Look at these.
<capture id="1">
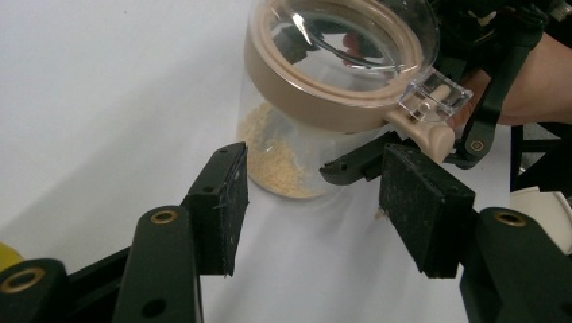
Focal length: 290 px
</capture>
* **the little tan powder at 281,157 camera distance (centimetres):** 17
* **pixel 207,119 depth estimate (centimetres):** 20
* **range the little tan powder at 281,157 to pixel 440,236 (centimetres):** 11
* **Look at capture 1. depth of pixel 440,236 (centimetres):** 7
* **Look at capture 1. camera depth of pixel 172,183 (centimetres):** 17
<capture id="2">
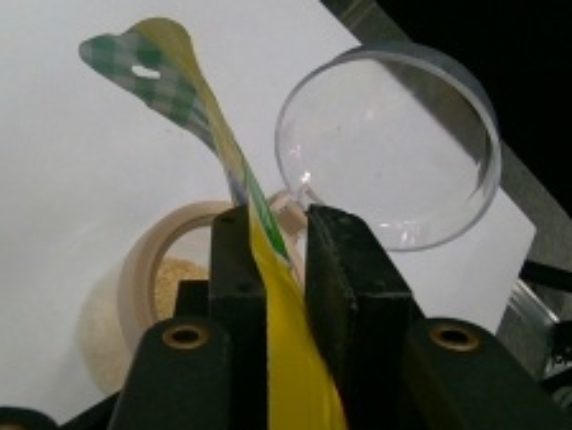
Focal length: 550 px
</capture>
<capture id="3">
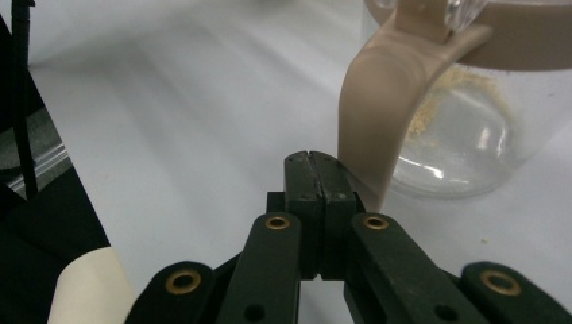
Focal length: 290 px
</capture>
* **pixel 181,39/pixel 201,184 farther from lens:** pixel 181,39
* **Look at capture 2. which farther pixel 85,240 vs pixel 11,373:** pixel 85,240
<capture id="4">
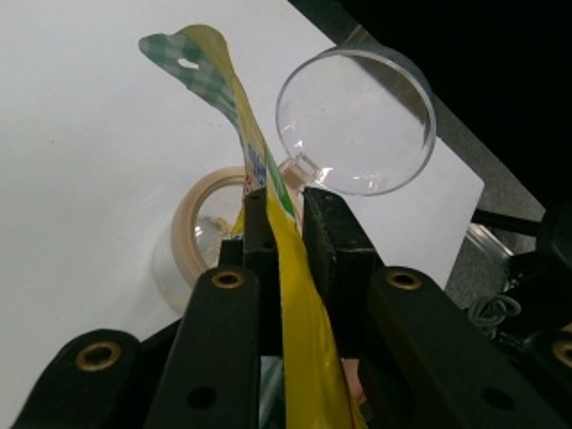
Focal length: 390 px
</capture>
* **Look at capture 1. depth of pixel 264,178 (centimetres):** 18
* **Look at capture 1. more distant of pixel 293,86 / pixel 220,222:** pixel 293,86
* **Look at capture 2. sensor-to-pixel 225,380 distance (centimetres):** 7
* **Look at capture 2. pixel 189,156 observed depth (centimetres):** 33
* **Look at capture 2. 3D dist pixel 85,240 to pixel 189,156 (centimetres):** 8
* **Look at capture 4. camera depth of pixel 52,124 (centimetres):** 27
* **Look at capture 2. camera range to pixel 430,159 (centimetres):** 20
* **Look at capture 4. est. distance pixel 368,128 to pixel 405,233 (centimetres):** 21
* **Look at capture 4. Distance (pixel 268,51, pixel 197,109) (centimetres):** 11
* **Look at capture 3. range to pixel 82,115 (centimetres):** 21
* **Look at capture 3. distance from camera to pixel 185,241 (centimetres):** 15
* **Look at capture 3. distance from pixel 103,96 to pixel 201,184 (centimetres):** 12
